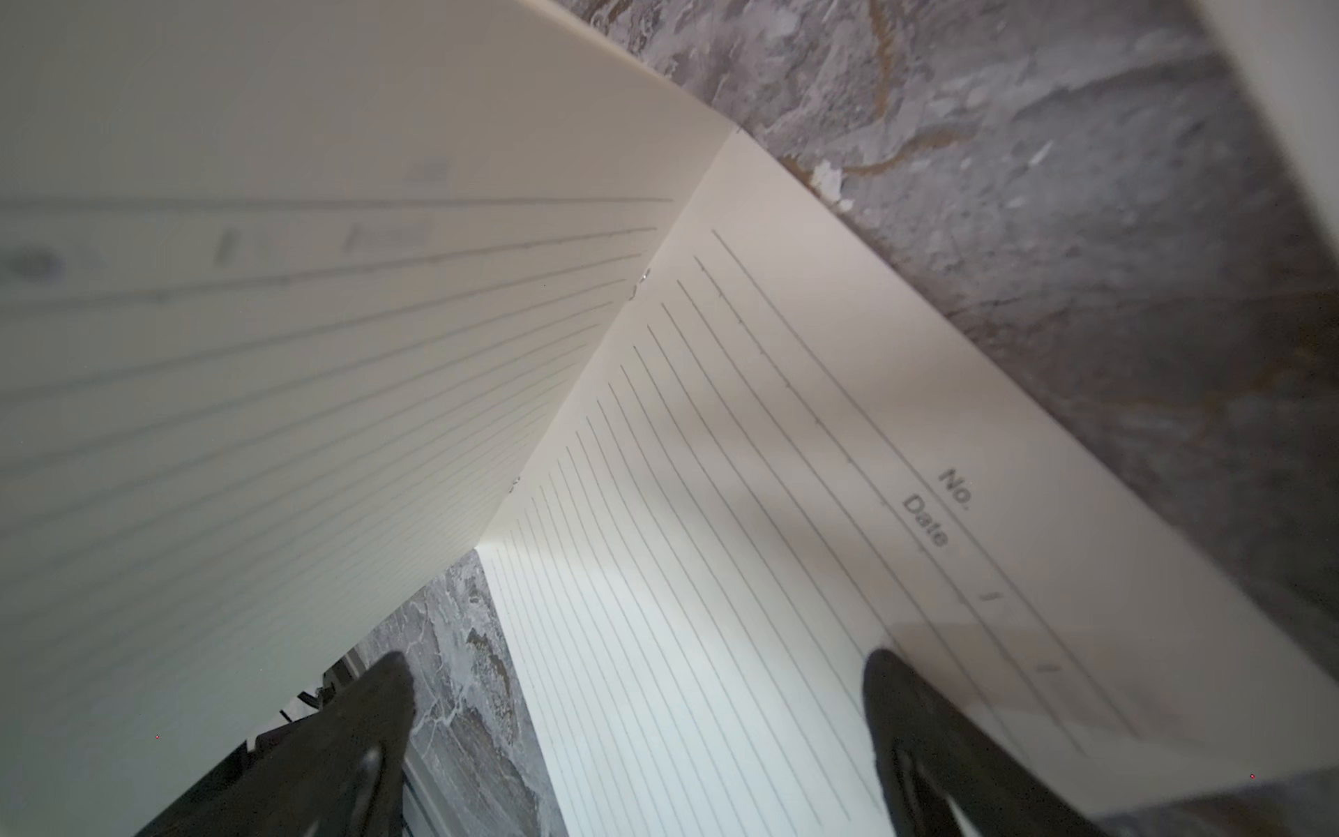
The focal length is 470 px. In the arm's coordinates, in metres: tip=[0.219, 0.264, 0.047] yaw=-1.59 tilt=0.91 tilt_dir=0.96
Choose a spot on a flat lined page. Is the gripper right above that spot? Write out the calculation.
Flat lined page: at (724, 508)
Going straight down, the gripper lands at: (751, 624)
Offset right in the picture ≈ -0.009 m
Offset up in the picture ≈ 0.027 m
Picture right, in the arm's axes = (cos(yaw), sin(yaw)) = (cos(-1.59), sin(-1.59)) = (-0.019, -1.000)
Picture up, in the arm's axes = (-sin(yaw), cos(yaw)) = (1.000, -0.019)
Move = offset right · picture right + offset up · picture up = -0.009 · (-0.019, -1.000) + 0.027 · (1.000, -0.019) = (0.027, 0.008) m
New position = tip + move = (0.219, 0.264) + (0.027, 0.008) = (0.246, 0.272) m
Distance to move = √(0.027² + 0.008²) = 0.028 m
Lined up (within 0.02 m)? 0.028 ≥ 0.02, so no
